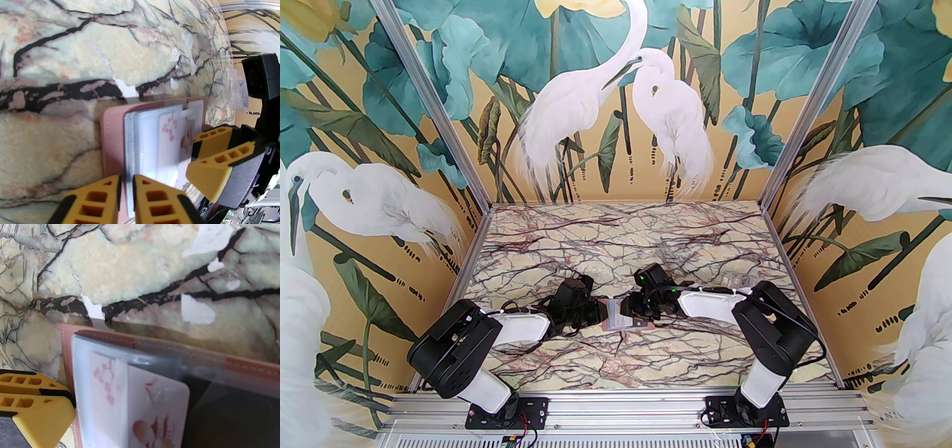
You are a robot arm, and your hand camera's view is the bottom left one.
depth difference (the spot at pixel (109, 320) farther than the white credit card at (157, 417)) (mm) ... 28
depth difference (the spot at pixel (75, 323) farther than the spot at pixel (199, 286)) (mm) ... 50
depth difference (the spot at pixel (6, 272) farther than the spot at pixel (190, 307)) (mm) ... 118
